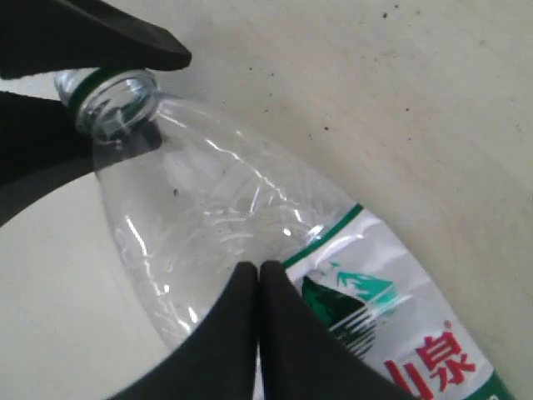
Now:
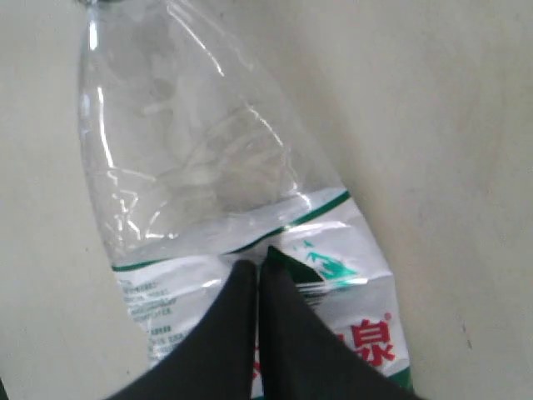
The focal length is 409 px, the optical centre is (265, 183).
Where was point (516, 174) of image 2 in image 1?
out of view
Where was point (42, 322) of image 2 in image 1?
out of view
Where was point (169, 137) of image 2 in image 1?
hidden
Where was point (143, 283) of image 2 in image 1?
out of view
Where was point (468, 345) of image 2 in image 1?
out of view
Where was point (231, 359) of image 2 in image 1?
on the gripper
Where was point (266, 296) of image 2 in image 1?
on the gripper
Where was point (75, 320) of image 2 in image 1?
out of view
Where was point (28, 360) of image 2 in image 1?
out of view
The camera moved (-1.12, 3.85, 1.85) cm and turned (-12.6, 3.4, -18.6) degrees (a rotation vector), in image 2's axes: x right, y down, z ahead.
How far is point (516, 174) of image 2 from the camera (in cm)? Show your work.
Match in image 1: out of view, so can't triangulate
Depth ≈ 9.9 cm
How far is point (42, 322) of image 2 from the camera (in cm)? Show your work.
Match in image 1: out of view, so can't triangulate
Depth ≈ 20.8 cm
